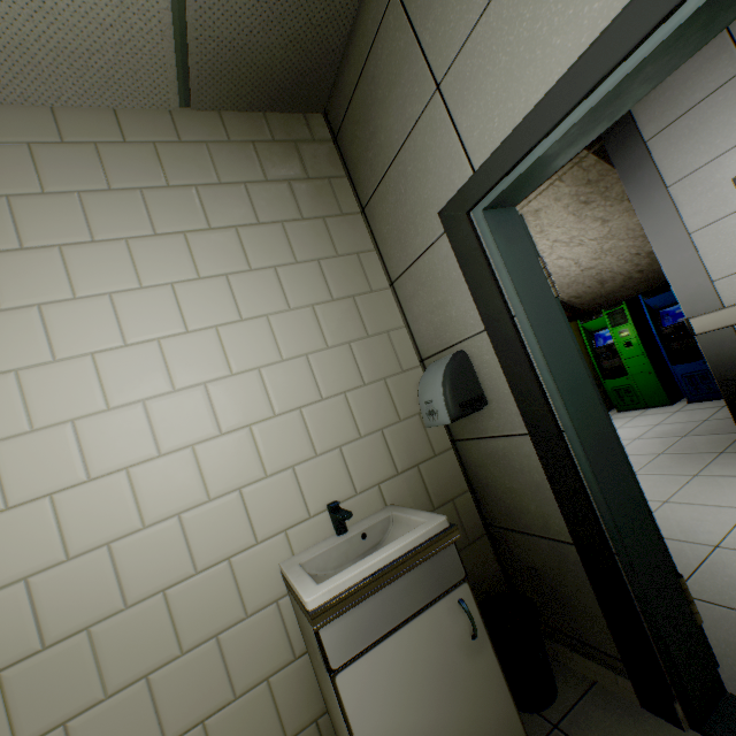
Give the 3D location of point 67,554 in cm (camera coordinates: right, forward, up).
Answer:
(-111, 136, -69)

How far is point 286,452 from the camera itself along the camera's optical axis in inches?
68.6

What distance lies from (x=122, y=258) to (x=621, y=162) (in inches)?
176

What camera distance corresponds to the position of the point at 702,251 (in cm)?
339

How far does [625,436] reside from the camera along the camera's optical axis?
4.61m

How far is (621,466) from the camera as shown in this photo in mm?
1444

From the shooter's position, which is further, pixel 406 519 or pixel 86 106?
pixel 86 106

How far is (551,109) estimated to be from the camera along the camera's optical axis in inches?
44.3

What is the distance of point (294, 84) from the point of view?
2.04m

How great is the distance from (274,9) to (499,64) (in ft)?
3.65

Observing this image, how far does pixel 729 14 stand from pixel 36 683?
2791 millimetres

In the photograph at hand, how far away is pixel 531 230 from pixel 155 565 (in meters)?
5.64

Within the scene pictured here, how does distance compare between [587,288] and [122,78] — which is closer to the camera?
[122,78]

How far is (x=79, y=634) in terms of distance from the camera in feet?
4.33

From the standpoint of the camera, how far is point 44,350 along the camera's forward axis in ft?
4.83

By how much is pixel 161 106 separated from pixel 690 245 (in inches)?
171

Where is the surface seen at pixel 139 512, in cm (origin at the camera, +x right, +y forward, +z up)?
(-91, 147, -58)

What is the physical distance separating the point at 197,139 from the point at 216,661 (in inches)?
95.7

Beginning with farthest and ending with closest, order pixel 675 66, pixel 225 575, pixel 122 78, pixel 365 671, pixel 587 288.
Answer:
pixel 587 288, pixel 122 78, pixel 225 575, pixel 365 671, pixel 675 66

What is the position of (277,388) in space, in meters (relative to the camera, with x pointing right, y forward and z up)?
(-0.44, 1.80, -0.10)

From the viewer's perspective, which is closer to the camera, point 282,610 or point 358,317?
point 282,610

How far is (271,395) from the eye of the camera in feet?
5.83

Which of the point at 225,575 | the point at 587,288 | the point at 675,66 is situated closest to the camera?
the point at 675,66
